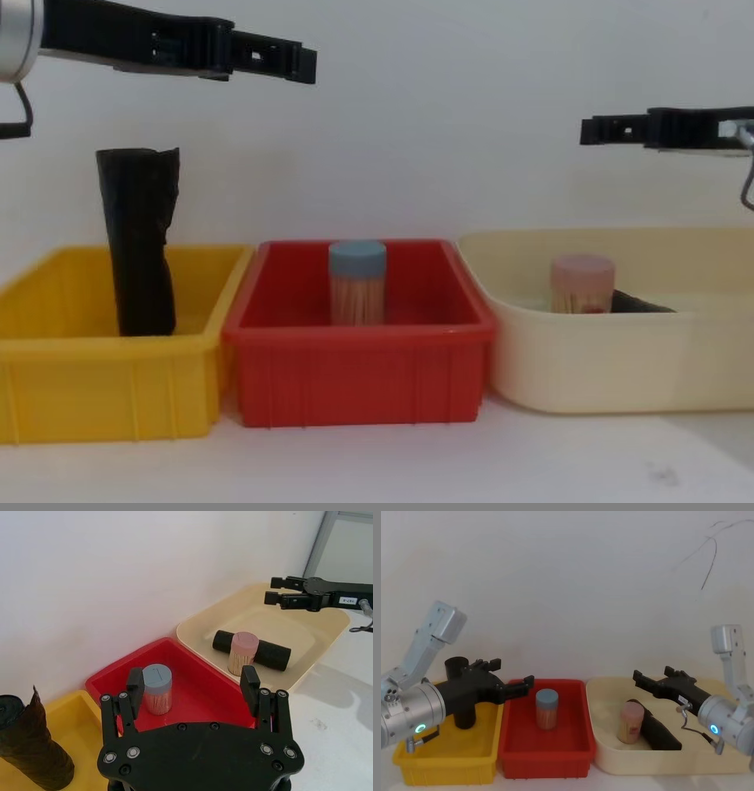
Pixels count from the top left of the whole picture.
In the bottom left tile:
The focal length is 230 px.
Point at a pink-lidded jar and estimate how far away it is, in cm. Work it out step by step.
Position in the image: (242, 651)
Edge pixels: (229, 651), (254, 657)
Size in the image = sqrt((254 - 229)**2 + (657 - 651)**2) = 26 px
Actual size ~ 5.1 cm
Depth = focal length * actual size / size in the image = 230 * 5.1 / 26 = 45.1 cm
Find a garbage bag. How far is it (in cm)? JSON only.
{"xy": [272, 655], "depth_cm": 48.9}
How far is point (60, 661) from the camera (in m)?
0.33
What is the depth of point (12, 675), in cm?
28.4
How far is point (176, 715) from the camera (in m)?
0.40
